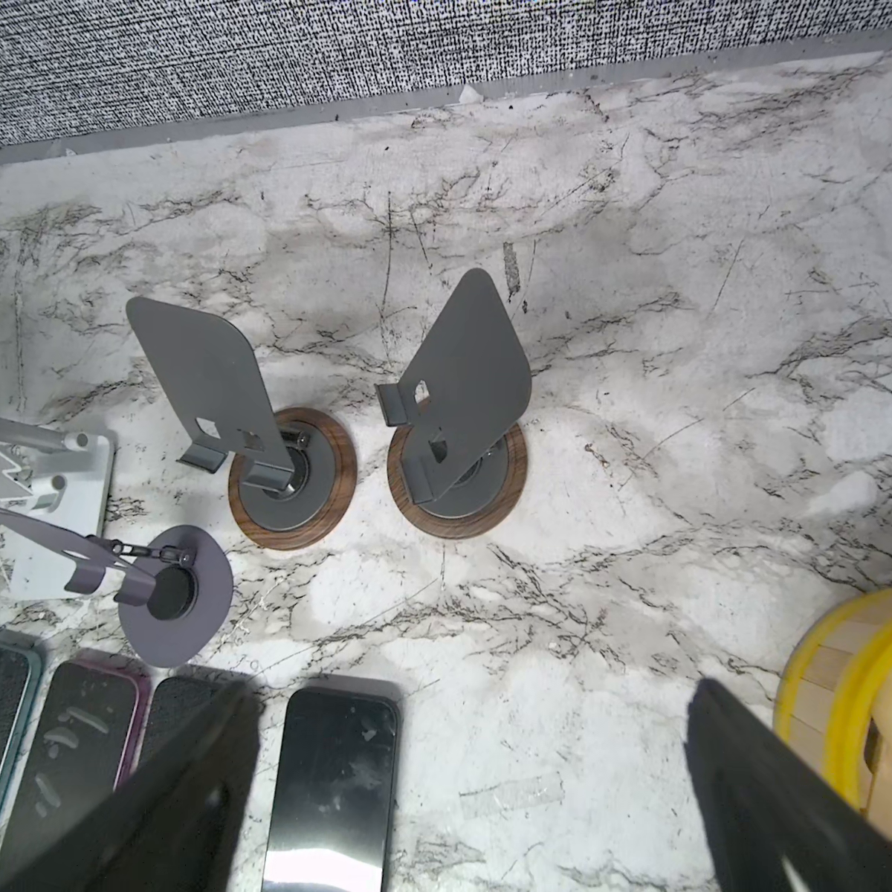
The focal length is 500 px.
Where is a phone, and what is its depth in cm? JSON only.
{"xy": [328, 844], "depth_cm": 28.8}
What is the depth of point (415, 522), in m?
0.33
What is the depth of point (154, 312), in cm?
23.4
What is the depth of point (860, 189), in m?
0.34
